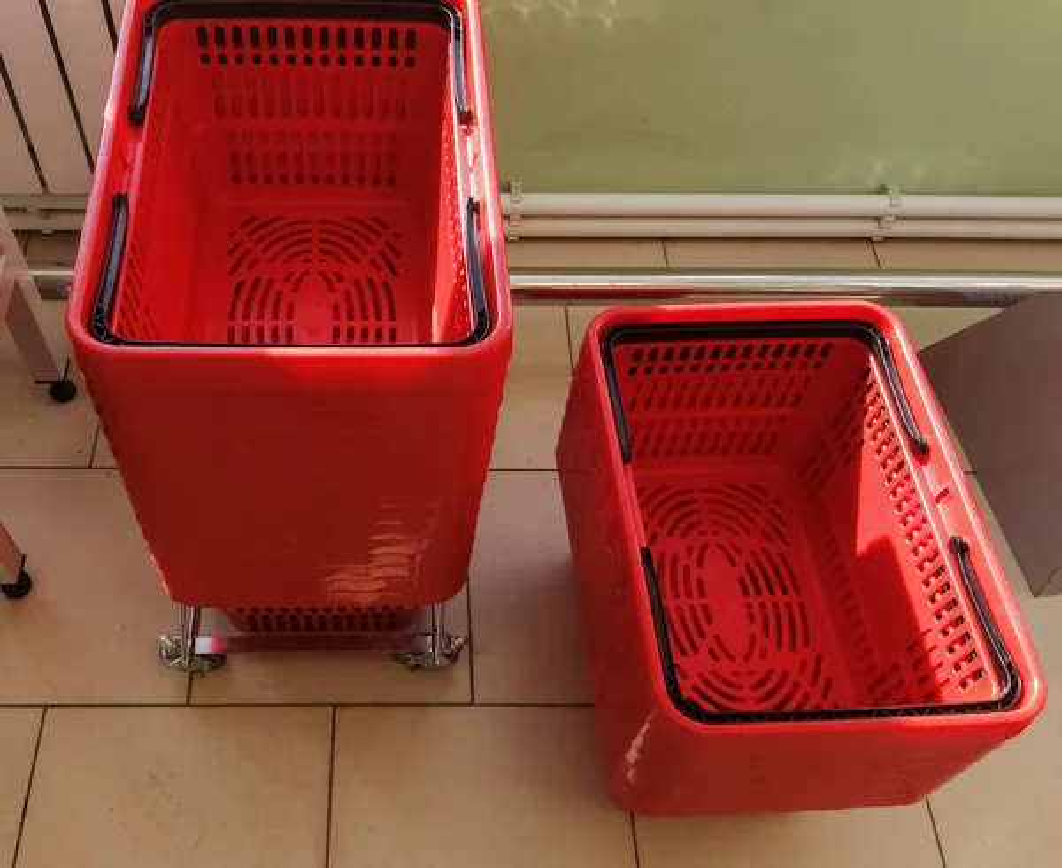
In camera coordinates, the surface at column 211, row 34 has a depth of 47.1 in.
The range from the camera to the red basket on floor at pixel column 781, row 565 is 52.8 in.
Measured from the camera, the surface at column 896, row 459 is 49.7 in away.
